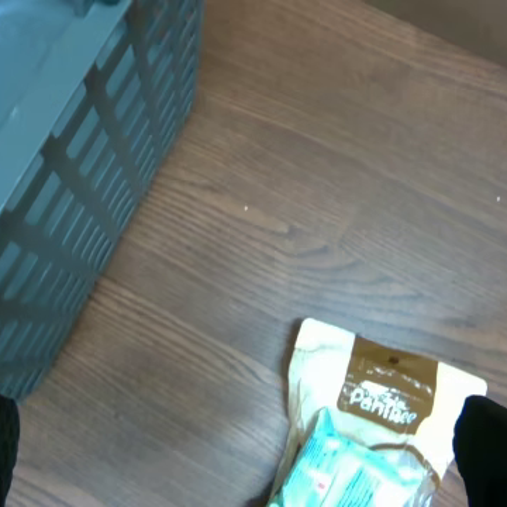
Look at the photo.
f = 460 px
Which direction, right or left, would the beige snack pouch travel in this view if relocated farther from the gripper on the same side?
right

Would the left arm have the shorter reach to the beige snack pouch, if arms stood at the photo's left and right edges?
no

